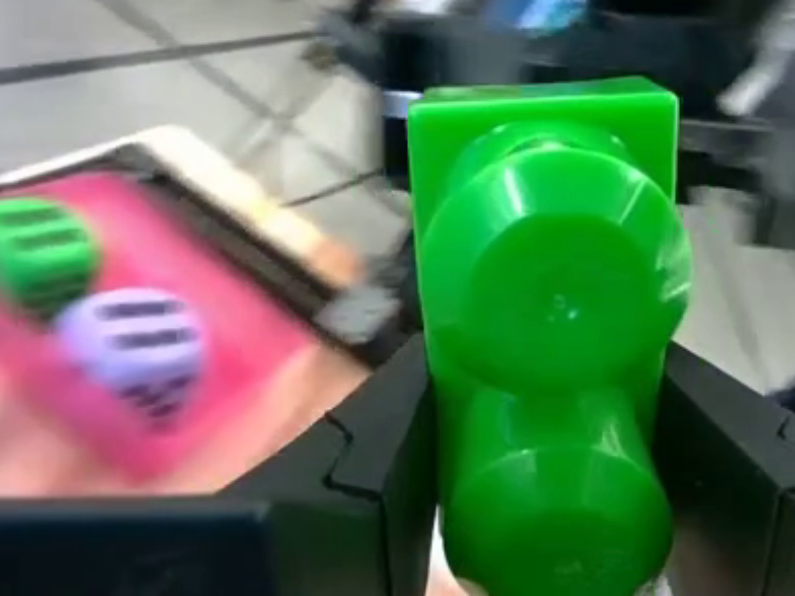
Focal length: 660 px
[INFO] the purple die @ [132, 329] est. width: 10.1 cm
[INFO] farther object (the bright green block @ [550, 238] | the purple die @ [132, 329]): the purple die
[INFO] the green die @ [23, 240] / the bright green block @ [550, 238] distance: 53.0 cm
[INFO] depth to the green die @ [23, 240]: 47.5 cm
